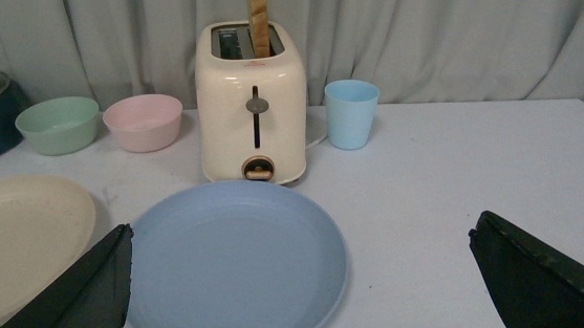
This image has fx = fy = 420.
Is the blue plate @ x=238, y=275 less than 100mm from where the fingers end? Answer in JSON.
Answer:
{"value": false}
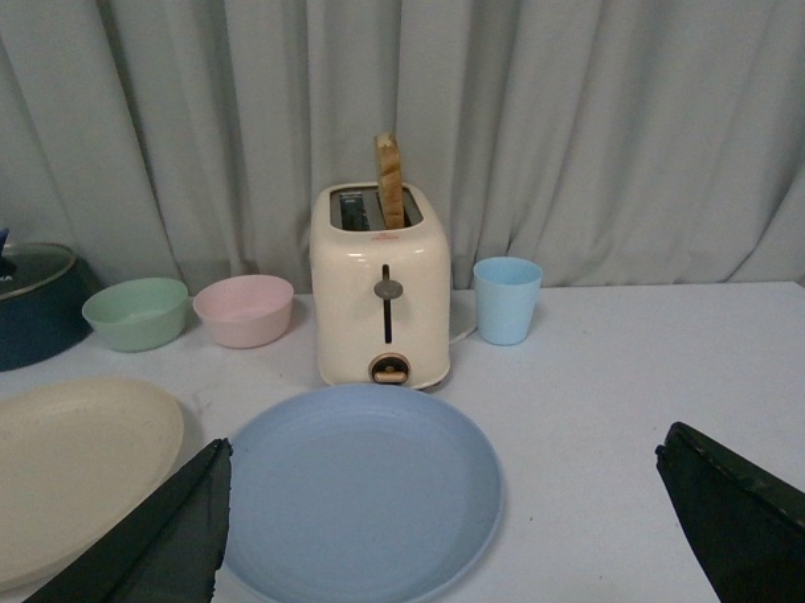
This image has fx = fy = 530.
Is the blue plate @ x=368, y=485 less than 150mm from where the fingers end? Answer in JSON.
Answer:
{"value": false}
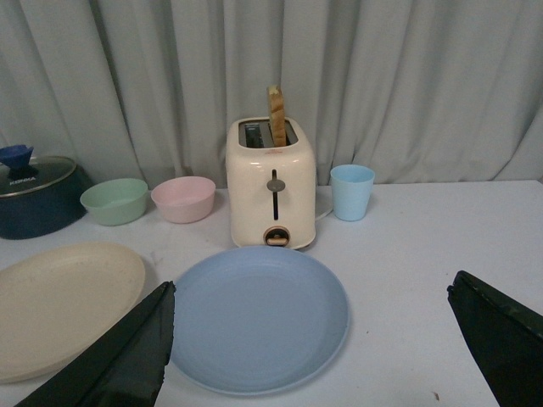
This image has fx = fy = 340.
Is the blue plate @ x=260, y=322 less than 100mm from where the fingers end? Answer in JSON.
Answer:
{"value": false}
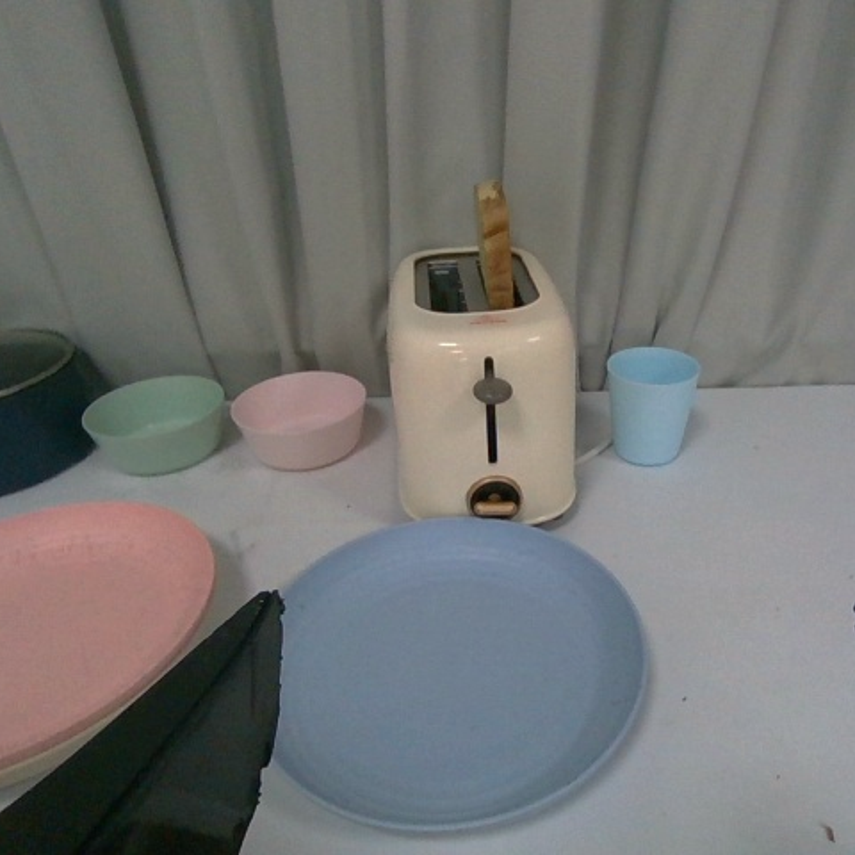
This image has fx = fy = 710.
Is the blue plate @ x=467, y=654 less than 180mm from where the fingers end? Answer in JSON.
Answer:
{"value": false}
